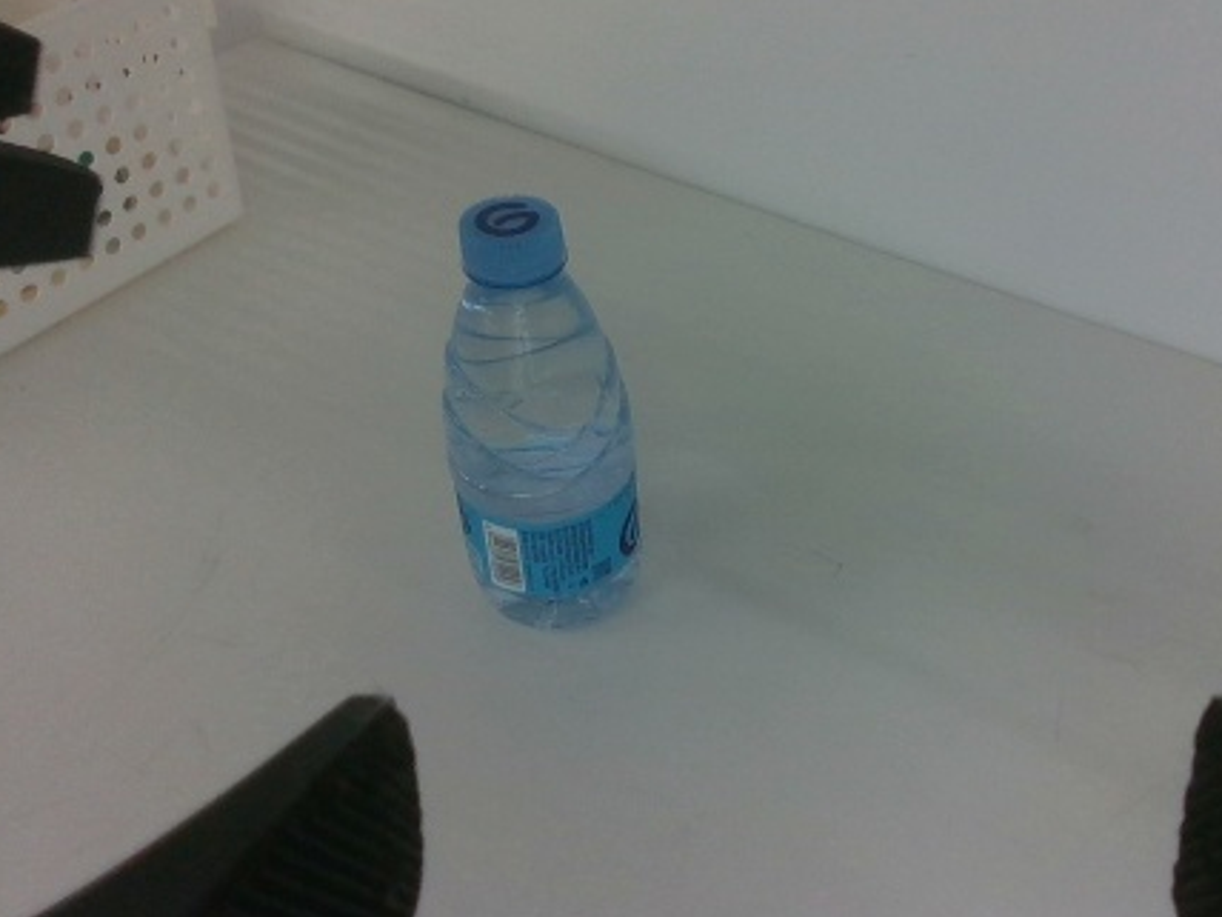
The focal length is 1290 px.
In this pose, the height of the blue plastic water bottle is 16.4 centimetres.
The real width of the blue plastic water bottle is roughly 6.0 centimetres.
